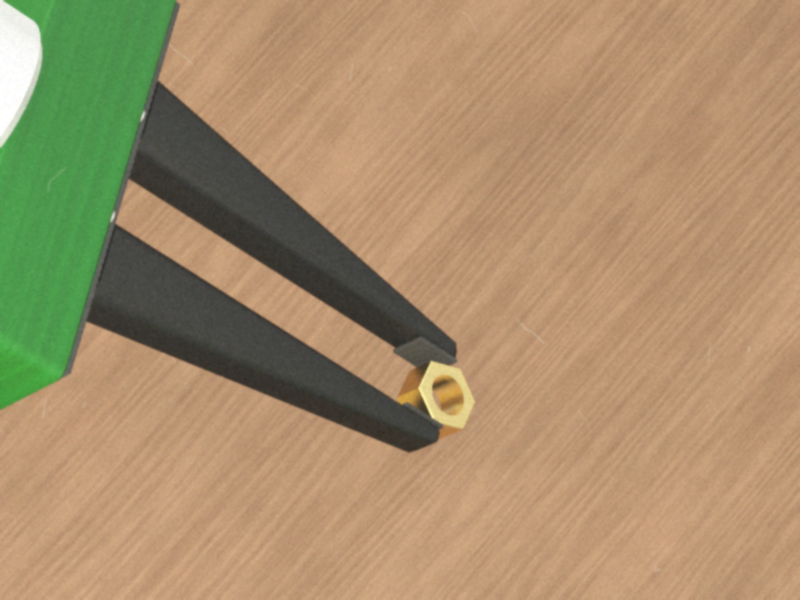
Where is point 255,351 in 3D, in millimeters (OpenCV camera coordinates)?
(-40, 14, 765)

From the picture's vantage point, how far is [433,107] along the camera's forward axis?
3.405 ft

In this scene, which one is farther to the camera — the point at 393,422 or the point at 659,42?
the point at 659,42

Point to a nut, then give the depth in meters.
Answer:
(446, 390), 0.823 meters

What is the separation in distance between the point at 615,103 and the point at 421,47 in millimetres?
76

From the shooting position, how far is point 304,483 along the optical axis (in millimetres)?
994

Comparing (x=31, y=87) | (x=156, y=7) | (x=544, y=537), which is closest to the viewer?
(x=31, y=87)

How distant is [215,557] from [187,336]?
9.74 inches

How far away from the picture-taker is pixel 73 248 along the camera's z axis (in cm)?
72.1

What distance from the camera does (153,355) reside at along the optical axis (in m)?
1.010

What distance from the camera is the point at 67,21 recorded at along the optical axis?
2.443 feet

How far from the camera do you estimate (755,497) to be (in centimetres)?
99.0

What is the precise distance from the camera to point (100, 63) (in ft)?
2.453

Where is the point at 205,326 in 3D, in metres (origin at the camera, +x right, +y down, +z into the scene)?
(-0.053, 0.007, 0.755)

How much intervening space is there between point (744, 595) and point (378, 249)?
183 mm

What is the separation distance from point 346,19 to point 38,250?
35.6 centimetres

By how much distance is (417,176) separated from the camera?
1029mm
